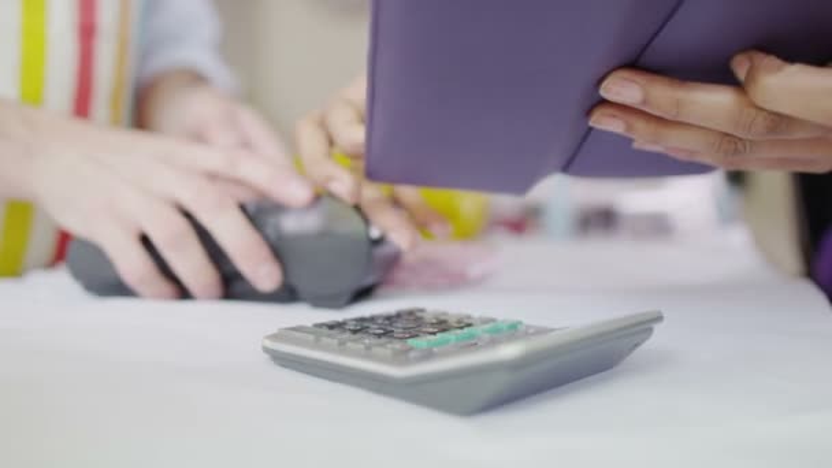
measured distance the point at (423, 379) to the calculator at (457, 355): 1.5 cm
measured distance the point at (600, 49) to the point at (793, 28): 8.5 cm
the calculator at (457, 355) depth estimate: 38.0 cm
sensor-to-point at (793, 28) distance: 48.1 cm
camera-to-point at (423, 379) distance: 38.6 cm
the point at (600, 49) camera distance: 47.0 cm
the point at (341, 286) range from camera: 56.8 cm
